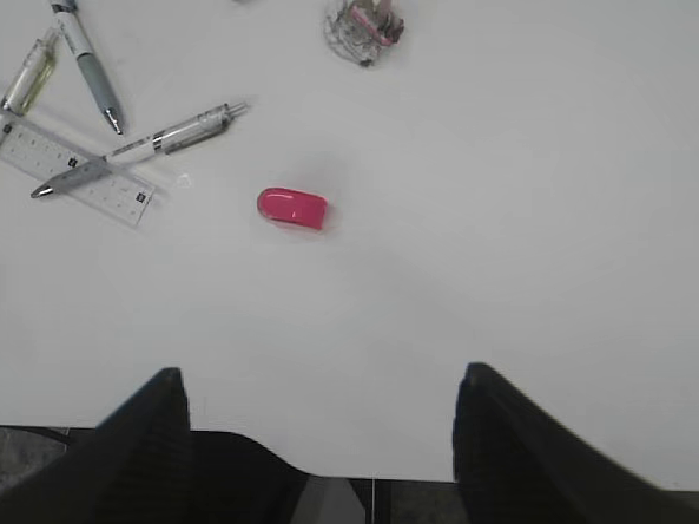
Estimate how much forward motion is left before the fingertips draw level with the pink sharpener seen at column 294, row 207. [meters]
0.21
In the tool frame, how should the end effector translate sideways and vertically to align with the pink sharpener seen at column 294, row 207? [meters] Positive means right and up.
[-0.01, -0.03]
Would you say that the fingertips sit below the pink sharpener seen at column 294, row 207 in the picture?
yes
